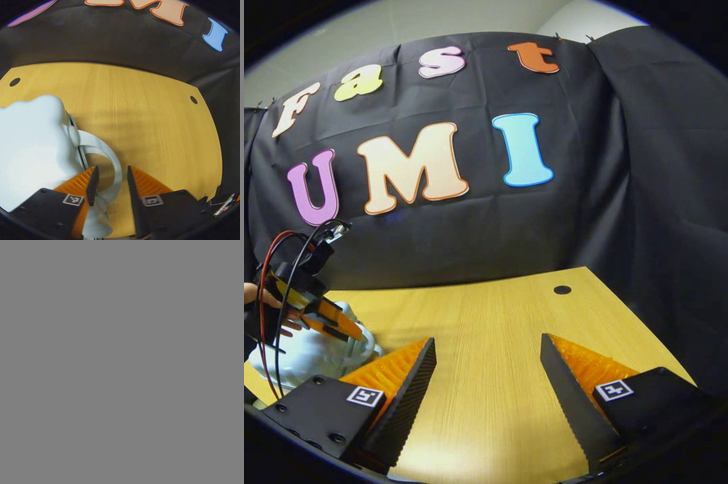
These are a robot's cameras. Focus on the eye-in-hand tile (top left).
what depth is the wooden table at pixel (142, 115) at
=> 33.0 cm
what depth is point (97, 118) at
=> 28.5 cm
what depth is point (91, 101) at
=> 30.9 cm
